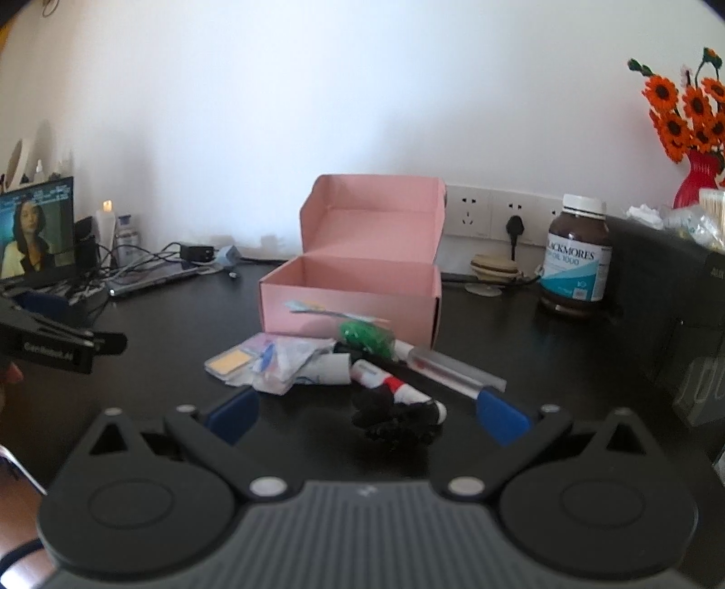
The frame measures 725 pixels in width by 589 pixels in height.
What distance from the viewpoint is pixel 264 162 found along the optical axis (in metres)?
0.597

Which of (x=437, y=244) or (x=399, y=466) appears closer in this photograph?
(x=399, y=466)

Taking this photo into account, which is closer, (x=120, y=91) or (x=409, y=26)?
(x=409, y=26)

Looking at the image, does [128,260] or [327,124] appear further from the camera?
[128,260]

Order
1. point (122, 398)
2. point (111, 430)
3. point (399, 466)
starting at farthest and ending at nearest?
1. point (122, 398)
2. point (399, 466)
3. point (111, 430)

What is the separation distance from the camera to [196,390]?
0.245 m

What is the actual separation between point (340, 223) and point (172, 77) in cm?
60.3

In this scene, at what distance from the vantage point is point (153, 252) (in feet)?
2.347

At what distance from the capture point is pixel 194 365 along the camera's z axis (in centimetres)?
28.0

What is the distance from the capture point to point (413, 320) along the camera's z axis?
11.97 inches

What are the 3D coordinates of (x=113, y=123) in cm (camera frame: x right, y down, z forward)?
(-68.1, -50.2, 61.0)

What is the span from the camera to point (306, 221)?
1.401 feet

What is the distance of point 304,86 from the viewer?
532 millimetres

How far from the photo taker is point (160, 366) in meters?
0.272

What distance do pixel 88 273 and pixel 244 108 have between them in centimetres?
53.0

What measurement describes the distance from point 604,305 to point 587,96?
39.5 cm

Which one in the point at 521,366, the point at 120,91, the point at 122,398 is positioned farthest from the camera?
the point at 120,91

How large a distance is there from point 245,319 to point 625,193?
0.697 m

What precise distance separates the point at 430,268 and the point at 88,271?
0.775m

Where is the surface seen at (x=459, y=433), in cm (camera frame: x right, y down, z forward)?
(6.5, 8.5, 21.4)

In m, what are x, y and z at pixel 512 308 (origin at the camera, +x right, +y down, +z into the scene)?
(0.205, -0.001, 0.437)

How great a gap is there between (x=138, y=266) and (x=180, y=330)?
39.7 cm

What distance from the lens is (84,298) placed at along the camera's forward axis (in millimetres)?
421
